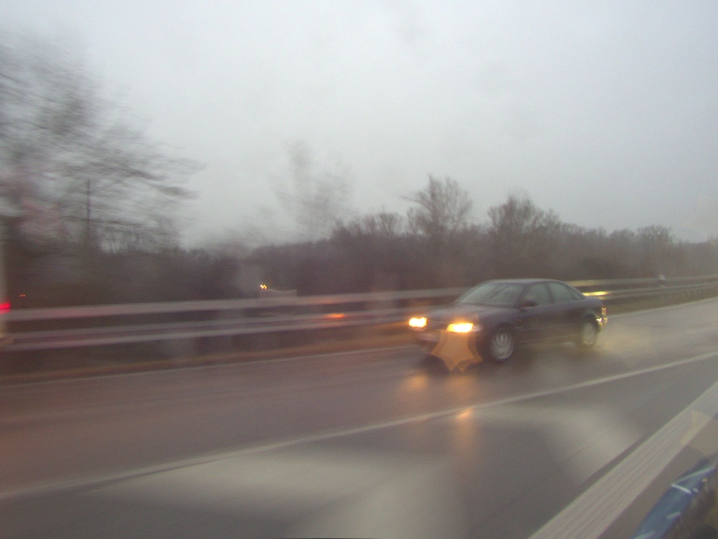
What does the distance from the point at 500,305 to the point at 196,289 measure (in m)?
8.65

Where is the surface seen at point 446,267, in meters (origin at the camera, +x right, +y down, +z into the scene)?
(3.39, -0.10, 17.68)

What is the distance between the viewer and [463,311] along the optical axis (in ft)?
26.2

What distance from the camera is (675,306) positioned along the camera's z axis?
1875 cm

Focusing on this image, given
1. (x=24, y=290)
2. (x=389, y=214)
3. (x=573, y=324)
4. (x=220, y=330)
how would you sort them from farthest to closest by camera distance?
(x=389, y=214) > (x=24, y=290) > (x=220, y=330) > (x=573, y=324)

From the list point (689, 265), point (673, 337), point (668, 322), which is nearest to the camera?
point (673, 337)

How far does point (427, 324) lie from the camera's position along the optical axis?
814 centimetres

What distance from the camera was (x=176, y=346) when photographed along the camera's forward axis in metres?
12.6

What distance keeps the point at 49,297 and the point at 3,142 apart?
6.71m

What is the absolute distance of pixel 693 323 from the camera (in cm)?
1316

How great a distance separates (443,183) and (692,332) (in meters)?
63.0

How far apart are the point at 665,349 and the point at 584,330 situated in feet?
4.92

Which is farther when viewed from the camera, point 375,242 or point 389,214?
point 389,214

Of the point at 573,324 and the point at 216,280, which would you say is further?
the point at 216,280

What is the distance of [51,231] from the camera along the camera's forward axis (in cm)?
1606

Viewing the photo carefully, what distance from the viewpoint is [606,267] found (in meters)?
27.1

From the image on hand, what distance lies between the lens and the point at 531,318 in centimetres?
813

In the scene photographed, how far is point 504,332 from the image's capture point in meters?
7.77

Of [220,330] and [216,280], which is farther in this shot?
[216,280]

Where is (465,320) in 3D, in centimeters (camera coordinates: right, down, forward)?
(180, 84, 781)

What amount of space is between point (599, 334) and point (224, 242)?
9.86m

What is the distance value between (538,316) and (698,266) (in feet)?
207

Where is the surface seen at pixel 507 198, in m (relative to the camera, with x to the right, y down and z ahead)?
(8.67, -4.03, 26.83)
